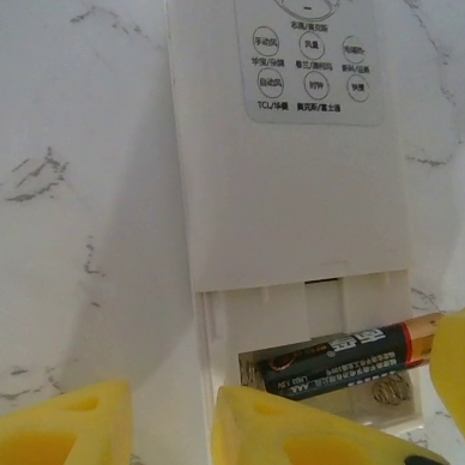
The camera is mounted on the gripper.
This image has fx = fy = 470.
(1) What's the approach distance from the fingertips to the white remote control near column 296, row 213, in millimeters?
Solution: 19
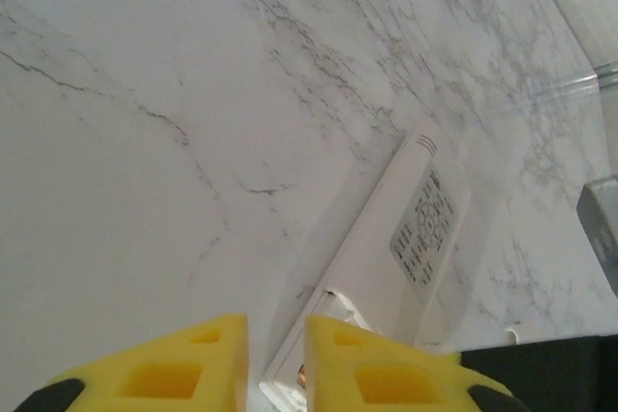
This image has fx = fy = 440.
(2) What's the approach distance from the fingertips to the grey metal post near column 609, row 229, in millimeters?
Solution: 77
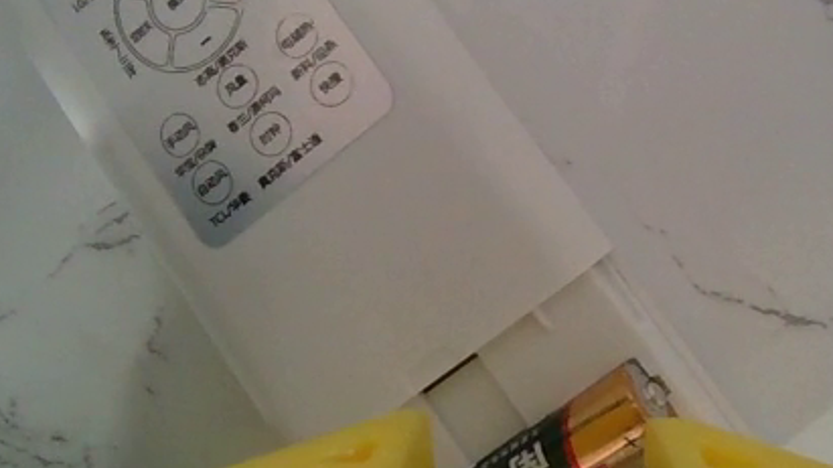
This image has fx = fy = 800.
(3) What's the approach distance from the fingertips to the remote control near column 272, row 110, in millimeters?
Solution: 32
